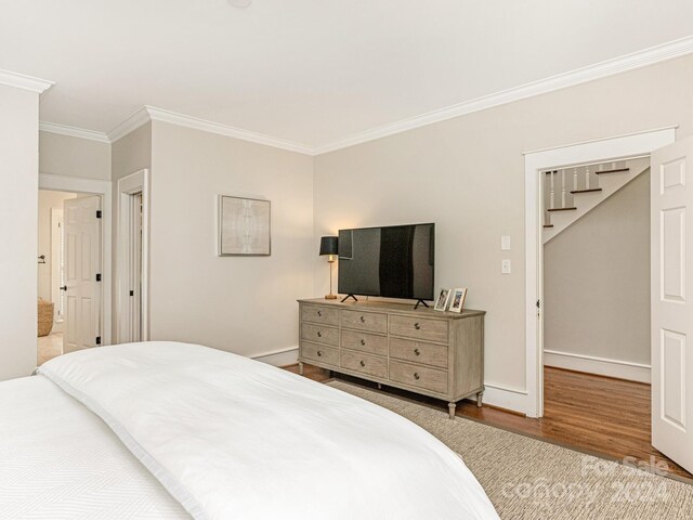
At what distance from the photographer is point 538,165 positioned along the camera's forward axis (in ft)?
10.8

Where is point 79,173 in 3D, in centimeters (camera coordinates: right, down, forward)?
(-281, -91, 441)

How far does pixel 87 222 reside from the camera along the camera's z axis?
4.78 metres

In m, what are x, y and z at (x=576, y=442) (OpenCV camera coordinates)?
(1.56, 1.24, 2.84)

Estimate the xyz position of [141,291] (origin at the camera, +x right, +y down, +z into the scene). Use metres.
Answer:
(-2.09, 0.32, 4.26)

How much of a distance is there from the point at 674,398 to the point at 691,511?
0.71 m

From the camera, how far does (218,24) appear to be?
244 cm

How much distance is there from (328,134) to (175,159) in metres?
1.61

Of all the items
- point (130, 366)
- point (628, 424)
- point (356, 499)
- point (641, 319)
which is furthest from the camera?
point (641, 319)

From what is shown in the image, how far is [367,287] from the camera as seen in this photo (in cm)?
422

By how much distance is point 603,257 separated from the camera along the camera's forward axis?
4.61 meters

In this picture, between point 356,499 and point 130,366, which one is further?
point 130,366

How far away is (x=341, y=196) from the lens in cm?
486

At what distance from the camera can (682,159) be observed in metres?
2.44

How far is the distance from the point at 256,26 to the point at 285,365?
3544 mm

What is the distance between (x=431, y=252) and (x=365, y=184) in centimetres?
128

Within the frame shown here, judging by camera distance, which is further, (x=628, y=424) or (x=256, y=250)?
(x=256, y=250)

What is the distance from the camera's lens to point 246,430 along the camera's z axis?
1.17 metres

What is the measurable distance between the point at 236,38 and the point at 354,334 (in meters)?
2.61

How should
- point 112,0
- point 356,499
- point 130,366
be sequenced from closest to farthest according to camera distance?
1. point 356,499
2. point 130,366
3. point 112,0

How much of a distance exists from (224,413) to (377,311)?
2.54 metres

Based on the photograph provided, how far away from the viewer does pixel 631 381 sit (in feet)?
14.1
